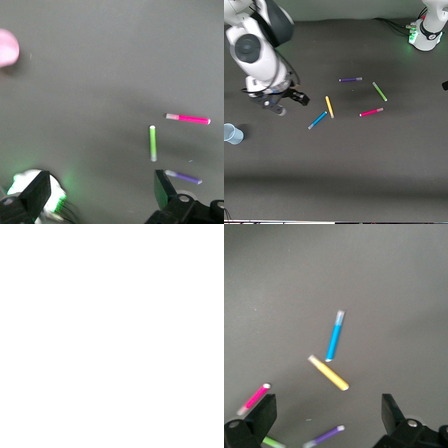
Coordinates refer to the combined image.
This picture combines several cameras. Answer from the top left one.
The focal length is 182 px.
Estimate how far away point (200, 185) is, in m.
0.652
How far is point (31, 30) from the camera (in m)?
0.464
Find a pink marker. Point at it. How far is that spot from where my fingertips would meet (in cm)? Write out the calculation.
Where the fingertips would meet: pixel (102, 182), depth ≈ 16.4 cm
Pink marker: pixel (188, 118), depth ≈ 54.5 cm
Forward = object depth - fingertip depth = 54.5 - 16.4 = 38.1 cm
Right of the fingertips ≈ 23.4 cm
Down from the fingertips ≈ -4.8 cm
Total distance = sqrt(forward^2 + right^2 + down^2) = sqrt(38.1^2 + 23.4^2 + (-4.8)^2) = 45.0 cm
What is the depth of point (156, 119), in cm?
55.3
